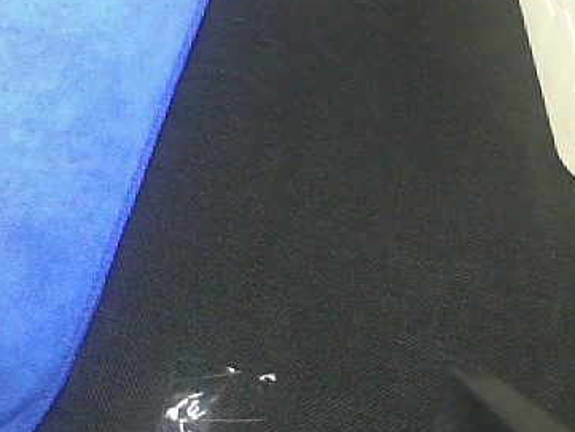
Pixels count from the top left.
In this picture, how far from the camera is the spot at pixel [58, 93] in centimeters? Number only. -> 43.8
How much distance lies between the spot at pixel [465, 343] and the spot at pixel [217, 247], point to point in centimeters? Number only. -> 12.5
camera to the spot at pixel [40, 324] distance pls
[centimeters] Number only. -> 35.6
distance from the spot at pixel [512, 69] to the spot at pixel [58, 93] in centimeters? Number only. -> 26.4
Give the depth of the spot at pixel [512, 69] relative to the camera. [centimeters] Number only. -> 48.8
Compute the norm of the vector from the spot at pixel [40, 324] to the spot at pixel [198, 67]. [centimeters] Number only. -> 18.4
